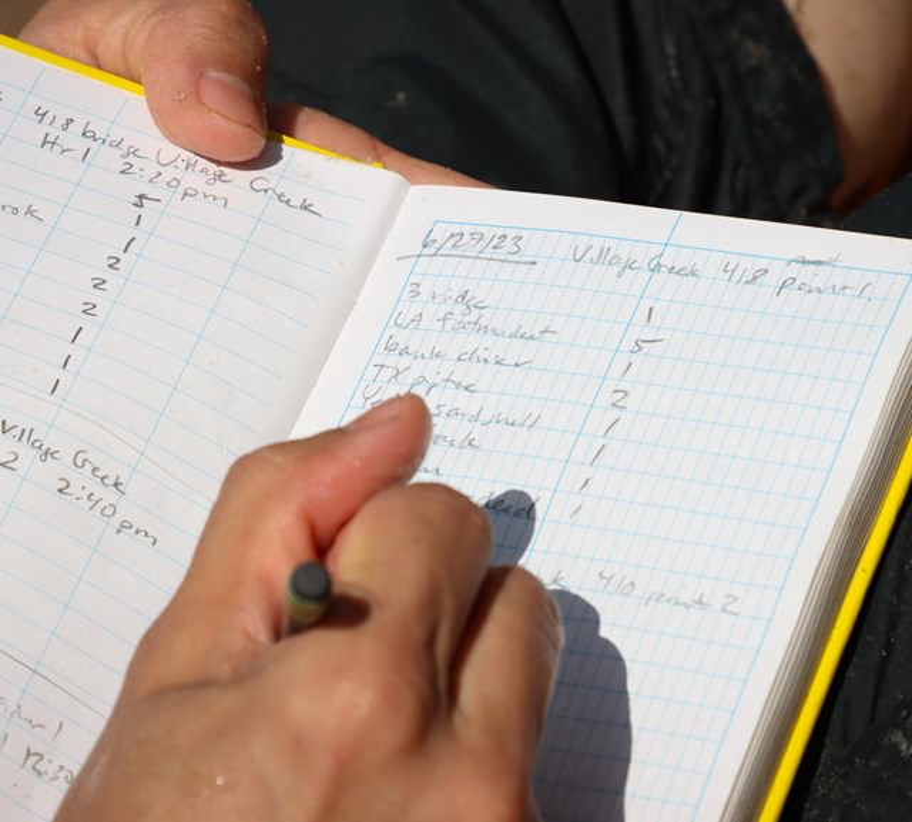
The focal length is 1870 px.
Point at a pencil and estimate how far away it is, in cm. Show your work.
Position in the image: (307, 596)
Edges: (298, 630), (317, 563)
Span in pixels = √((317 − 298)² + (630 − 563)²) = 70 px
Physical span ≈ 1.3 cm
Distance from the camera = focal length × physical span ÷ span in pixels = 1870 × 1.3 ÷ 70 = 34.7 cm
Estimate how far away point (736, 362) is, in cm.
48.2
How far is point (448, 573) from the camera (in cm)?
38.4
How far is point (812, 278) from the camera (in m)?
0.487
